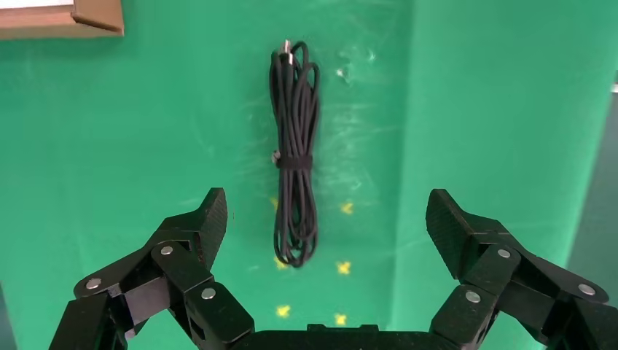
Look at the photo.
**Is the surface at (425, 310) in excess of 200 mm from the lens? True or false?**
True

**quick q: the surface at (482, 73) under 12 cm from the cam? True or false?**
False

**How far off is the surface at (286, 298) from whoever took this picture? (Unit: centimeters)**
In camera coordinates, the surface at (286, 298) has a depth of 33 cm.

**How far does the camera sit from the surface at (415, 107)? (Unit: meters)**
The range from the camera to the surface at (415, 107) is 0.27 m.

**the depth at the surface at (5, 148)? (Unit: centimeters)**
The surface at (5, 148) appears at a camera distance of 32 cm.

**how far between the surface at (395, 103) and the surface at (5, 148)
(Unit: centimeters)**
A string stretched from the surface at (395, 103) to the surface at (5, 148) would measure 39 cm.

